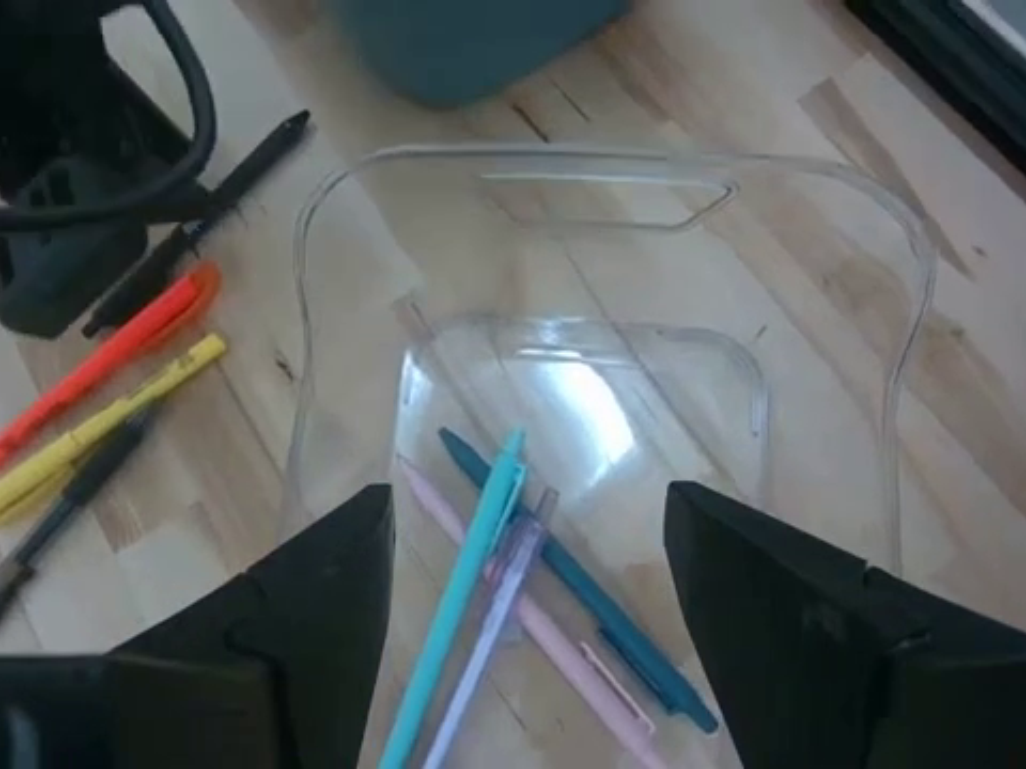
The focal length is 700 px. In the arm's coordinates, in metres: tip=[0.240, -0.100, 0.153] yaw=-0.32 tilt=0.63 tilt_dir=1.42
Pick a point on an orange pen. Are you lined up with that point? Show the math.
Orange pen: at (178, 306)
Where the gripper would land if lowered vertically: (542, 547)
Error right in the picture ≈ -0.159 m
Error up in the picture ≈ 0.104 m
Picture right, in the arm's axes = (cos(yaw), sin(yaw)) = (cos(-0.32), sin(-0.32)) = (0.949, -0.315)
Picture up, in the arm's axes = (-sin(yaw), cos(yaw)) = (0.315, 0.949)
Move = error right × picture right + error up × picture up = -0.159 × (0.949, -0.315) + 0.104 × (0.315, 0.949) = (-0.118, 0.149) m
New position = tip + move = (0.240, -0.100) + (-0.118, 0.149) = (0.122, 0.049) m
Length of the move = √((-0.118)² + 0.149²) = 0.190 m
Lined up (within 0.02 m)? 0.190 ≥ 0.02, so no
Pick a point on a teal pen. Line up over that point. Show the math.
Teal pen: at (501, 490)
Where the gripper would land if lowered vertically: (542, 547)
Error right in the picture ≈ -0.014 m
Error up in the picture ≈ 0.020 m
Picture right, in the arm's axes = (cos(yaw), sin(yaw)) = (cos(-0.32), sin(-0.32)) = (0.949, -0.315)
Picture up, in the arm's axes = (-sin(yaw), cos(yaw)) = (0.315, 0.949)
Move = error right × picture right + error up × picture up = -0.014 × (0.949, -0.315) + 0.020 × (0.315, 0.949) = (-0.007, 0.023) m
New position = tip + move = (0.240, -0.100) + (-0.007, 0.023) = (0.233, -0.077) m
Length of the move = √((-0.007)² + 0.023²) = 0.024 m
Lined up to begin with (within 0.02 m)? 0.024 ≥ 0.02, so no
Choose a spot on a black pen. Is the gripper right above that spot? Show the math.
Black pen: at (127, 302)
Where the gripper would land if lowered vertically: (542, 547)
Error right in the picture ≈ -0.185 m
Error up in the picture ≈ 0.108 m
Picture right, in the arm's axes = (cos(yaw), sin(yaw)) = (cos(-0.32), sin(-0.32)) = (0.949, -0.315)
Picture up, in the arm's axes = (-sin(yaw), cos(yaw)) = (0.315, 0.949)
Move = error right × picture right + error up × picture up = -0.185 × (0.949, -0.315) + 0.108 × (0.315, 0.949) = (-0.142, 0.161) m
New position = tip + move = (0.240, -0.100) + (-0.142, 0.161) = (0.098, 0.061) m
Length of the move = √((-0.142)² + 0.161²) = 0.215 m
Lined up (within 0.02 m)? 0.215 ≥ 0.02, so no
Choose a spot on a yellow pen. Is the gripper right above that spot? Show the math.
Yellow pen: at (3, 494)
Where the gripper would land if lowered vertically: (542, 547)
Error right in the picture ≈ -0.226 m
Error up in the picture ≈ 0.021 m
Picture right, in the arm's axes = (cos(yaw), sin(yaw)) = (cos(-0.32), sin(-0.32)) = (0.949, -0.315)
Picture up, in the arm's axes = (-sin(yaw), cos(yaw)) = (0.315, 0.949)
Move = error right × picture right + error up × picture up = -0.226 × (0.949, -0.315) + 0.021 × (0.315, 0.949) = (-0.208, 0.091) m
New position = tip + move = (0.240, -0.100) + (-0.208, 0.091) = (0.032, -0.009) m
Length of the move = √((-0.208)² + 0.091²) = 0.227 m
Lined up (within 0.02 m)? 0.227 ≥ 0.02, so no
